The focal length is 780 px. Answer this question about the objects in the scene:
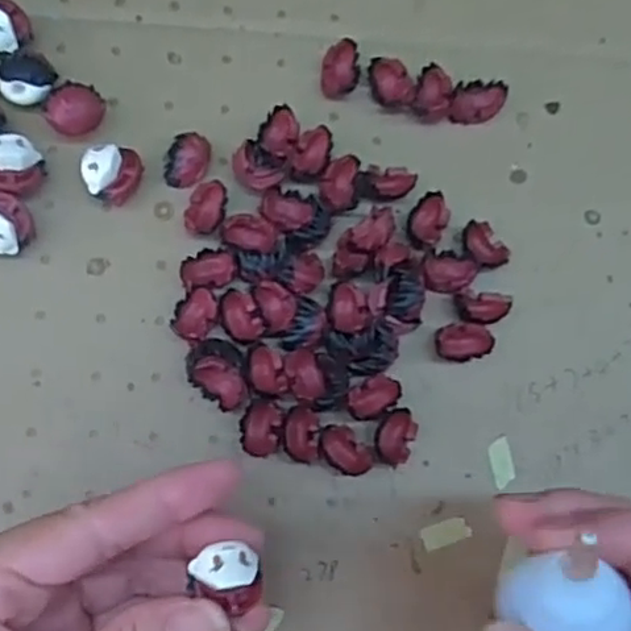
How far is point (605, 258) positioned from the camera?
1.001 feet

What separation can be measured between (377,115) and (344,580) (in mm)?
168

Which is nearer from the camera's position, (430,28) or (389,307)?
(389,307)

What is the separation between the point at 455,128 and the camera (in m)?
0.308

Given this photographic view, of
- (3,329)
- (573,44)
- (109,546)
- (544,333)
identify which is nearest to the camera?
(109,546)

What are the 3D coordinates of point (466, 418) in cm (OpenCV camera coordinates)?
(5.2, 3.6, 27.8)

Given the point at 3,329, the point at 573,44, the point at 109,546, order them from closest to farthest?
the point at 109,546 → the point at 3,329 → the point at 573,44

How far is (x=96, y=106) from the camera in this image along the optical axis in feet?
0.888

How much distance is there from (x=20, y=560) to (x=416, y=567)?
13.2 cm

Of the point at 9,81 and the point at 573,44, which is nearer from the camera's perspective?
the point at 9,81

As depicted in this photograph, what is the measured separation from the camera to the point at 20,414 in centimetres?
25.1

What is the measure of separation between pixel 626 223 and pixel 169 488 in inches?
7.92

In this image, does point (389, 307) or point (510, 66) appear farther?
point (510, 66)

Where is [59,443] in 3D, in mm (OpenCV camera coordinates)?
(-84, 42, 250)

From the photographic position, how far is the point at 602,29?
0.329 meters

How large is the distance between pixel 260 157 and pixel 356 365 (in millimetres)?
82

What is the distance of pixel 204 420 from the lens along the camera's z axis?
26.0cm

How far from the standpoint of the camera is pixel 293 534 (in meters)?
0.256

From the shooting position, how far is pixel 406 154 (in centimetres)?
30.0

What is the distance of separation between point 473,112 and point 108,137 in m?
0.133

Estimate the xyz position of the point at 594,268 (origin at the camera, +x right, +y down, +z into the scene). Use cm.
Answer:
(10.1, -1.6, 30.4)

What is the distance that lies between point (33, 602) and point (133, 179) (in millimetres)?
143

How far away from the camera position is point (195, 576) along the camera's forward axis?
7.82 inches
